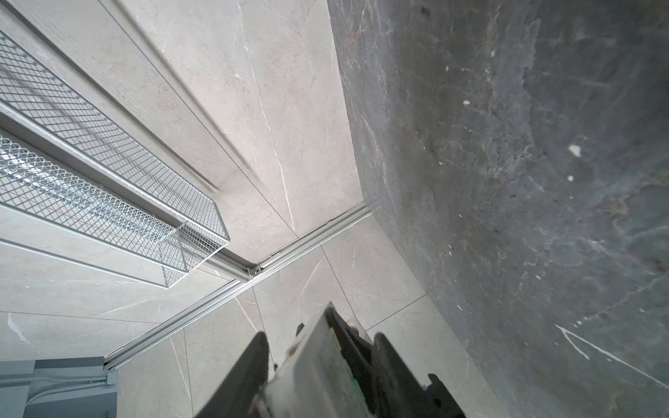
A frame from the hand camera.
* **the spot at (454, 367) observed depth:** 53.6 cm
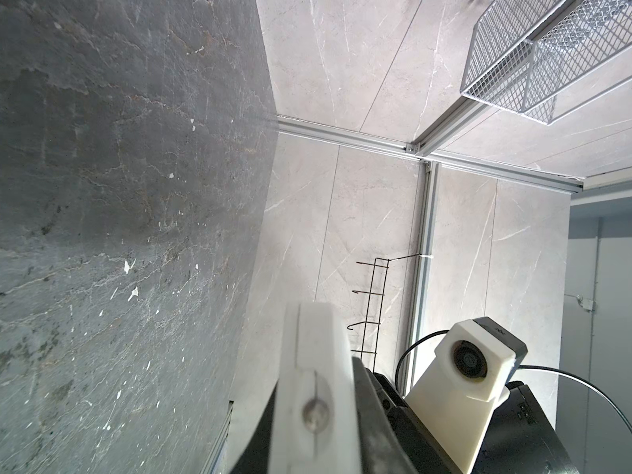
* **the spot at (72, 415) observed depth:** 16.6 cm
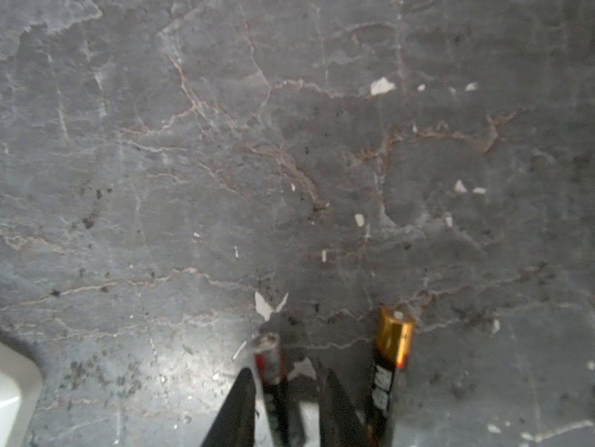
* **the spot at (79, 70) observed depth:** 9.4 cm
